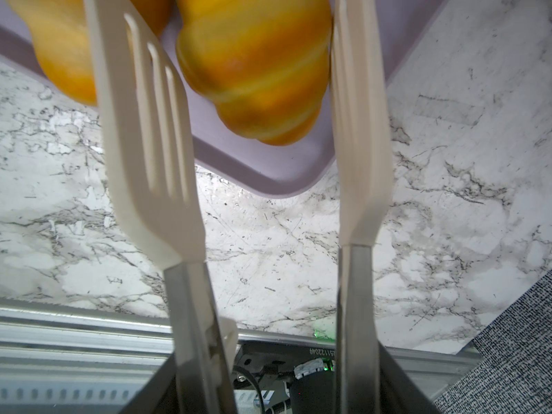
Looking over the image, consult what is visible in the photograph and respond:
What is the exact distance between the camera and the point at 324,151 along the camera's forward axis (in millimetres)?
152

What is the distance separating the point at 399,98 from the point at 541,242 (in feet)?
0.853

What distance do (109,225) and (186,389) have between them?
133 mm

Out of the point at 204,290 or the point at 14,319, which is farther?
the point at 14,319

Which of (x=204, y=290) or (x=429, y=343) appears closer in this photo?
(x=204, y=290)

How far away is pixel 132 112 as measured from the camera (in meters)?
0.068

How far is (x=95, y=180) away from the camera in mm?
145

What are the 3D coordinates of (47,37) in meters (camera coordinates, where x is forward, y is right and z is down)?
(0.085, -0.083, -0.058)

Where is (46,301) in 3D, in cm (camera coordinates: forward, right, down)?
(18.3, -17.4, 6.7)

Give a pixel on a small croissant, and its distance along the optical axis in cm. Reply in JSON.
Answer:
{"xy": [255, 71], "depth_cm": 8.7}

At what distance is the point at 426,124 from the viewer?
0.160 metres

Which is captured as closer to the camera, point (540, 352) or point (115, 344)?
point (115, 344)

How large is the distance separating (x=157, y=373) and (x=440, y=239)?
246mm

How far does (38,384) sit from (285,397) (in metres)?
0.268

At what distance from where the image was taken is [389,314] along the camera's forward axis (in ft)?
0.886

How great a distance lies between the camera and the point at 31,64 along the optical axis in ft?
0.344

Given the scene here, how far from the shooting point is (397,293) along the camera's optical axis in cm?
25.3

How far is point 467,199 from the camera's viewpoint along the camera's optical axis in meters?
0.202
